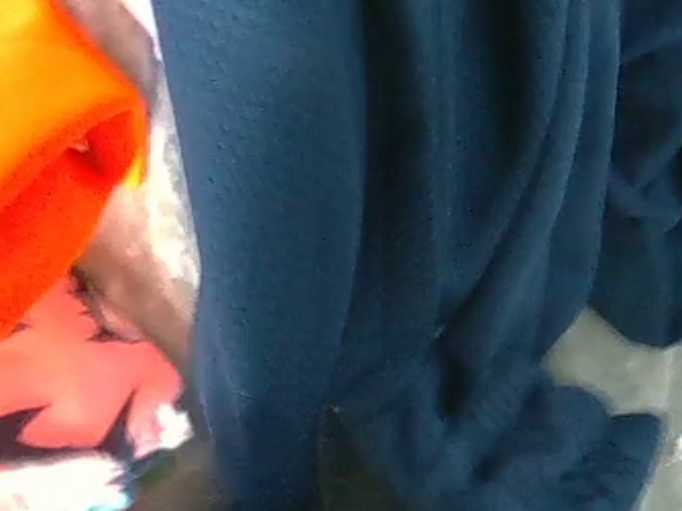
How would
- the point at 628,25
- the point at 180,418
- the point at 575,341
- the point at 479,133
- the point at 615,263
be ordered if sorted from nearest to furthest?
the point at 479,133 < the point at 628,25 < the point at 615,263 < the point at 575,341 < the point at 180,418

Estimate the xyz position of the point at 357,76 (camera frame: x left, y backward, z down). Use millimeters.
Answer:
(-2, -96, -21)

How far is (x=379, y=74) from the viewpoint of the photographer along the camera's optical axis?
107 millimetres

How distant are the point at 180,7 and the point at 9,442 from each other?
14.58 inches

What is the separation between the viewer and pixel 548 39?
134mm

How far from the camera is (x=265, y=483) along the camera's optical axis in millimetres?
98

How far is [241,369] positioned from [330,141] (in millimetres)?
29

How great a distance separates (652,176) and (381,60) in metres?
0.166

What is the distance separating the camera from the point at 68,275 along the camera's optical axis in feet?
1.557

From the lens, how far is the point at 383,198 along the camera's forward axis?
116mm

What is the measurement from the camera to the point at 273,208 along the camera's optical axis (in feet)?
0.298

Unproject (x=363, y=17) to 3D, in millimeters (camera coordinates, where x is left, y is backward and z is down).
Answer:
(-3, -102, -29)

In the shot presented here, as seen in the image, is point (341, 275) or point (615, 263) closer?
point (341, 275)

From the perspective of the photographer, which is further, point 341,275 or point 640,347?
point 640,347

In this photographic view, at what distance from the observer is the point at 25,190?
0.320m

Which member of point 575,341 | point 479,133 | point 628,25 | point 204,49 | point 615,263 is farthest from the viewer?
point 575,341

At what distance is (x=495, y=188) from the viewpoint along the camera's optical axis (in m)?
0.143

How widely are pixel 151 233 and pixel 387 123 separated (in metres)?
0.331

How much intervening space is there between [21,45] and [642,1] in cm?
22.8

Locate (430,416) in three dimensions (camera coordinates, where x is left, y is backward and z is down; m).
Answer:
(-0.018, -0.161, 0.033)

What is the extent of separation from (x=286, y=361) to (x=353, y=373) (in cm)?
3.4

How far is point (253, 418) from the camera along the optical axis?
0.096m

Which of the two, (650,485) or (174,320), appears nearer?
(650,485)
